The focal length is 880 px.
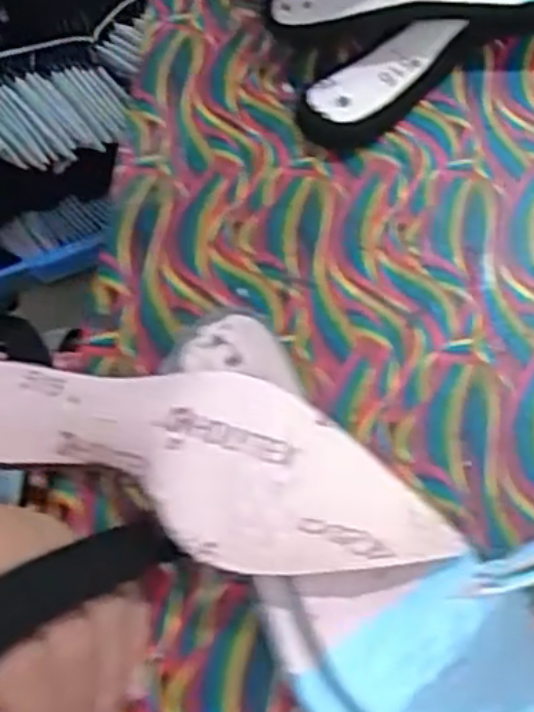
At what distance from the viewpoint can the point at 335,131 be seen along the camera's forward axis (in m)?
0.444

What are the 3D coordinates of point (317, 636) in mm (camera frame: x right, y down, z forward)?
(20, 102, 345)

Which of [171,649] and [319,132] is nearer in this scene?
[171,649]

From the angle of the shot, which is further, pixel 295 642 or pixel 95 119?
pixel 95 119

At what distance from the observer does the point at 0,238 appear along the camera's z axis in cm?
114.0

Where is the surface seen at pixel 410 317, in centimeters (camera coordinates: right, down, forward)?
(6.7, -1.8, 40.6)

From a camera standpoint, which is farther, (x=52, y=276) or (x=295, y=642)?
(x=52, y=276)

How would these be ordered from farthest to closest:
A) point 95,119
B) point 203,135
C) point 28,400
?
1. point 95,119
2. point 203,135
3. point 28,400

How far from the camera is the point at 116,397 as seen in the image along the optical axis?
391 millimetres

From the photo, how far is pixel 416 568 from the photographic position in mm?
344

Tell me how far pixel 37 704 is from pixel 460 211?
0.879 ft

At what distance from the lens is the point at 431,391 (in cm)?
39.0

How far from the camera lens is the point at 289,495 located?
0.349 metres

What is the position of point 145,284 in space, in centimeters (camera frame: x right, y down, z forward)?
(-5.7, -3.5, 43.1)

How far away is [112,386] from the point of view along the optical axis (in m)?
0.397

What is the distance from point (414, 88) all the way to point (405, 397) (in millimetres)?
170

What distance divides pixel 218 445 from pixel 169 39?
0.838 feet

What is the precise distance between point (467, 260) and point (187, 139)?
0.162m

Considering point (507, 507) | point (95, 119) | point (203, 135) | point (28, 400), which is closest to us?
point (507, 507)

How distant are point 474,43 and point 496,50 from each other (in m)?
0.016

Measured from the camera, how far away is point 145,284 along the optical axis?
1.415 feet

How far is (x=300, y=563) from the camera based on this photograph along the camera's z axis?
344mm

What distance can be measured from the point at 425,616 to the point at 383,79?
26.7 centimetres
